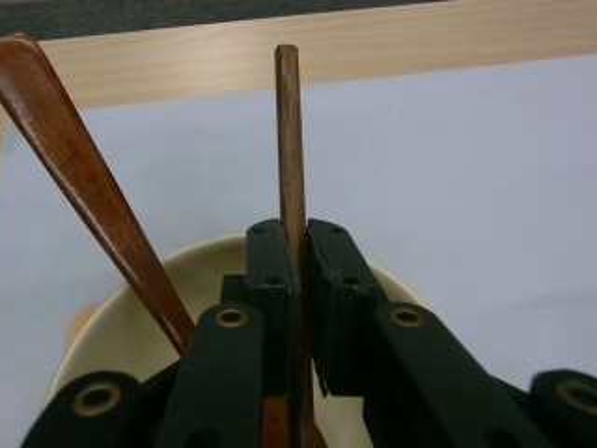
Input: Could you tell me how far apart the spot at pixel (68, 364) and the spot at pixel (56, 157) really are, in inches?
Output: 2.2 in.
Input: Could you tell me how far apart the spot at pixel (114, 163) and the spot at pixel (472, 290) really are, in inches?
Output: 7.9 in.
Input: Could you tell me how far apart the spot at pixel (187, 191) and the spot at pixel (370, 241) really are, in inches?
Output: 3.9 in.
Input: depth from camera for the spot at pixel (187, 191)
Answer in inches.
Output: 8.4 in.
Input: For this image, is the camera closer to the spot at pixel (114, 163) or not, when compared with the spot at pixel (68, 364)?
Output: No.
Input: How far into the scene is the spot at pixel (56, 157), counting from the camera, in inches?
Output: 4.1 in.
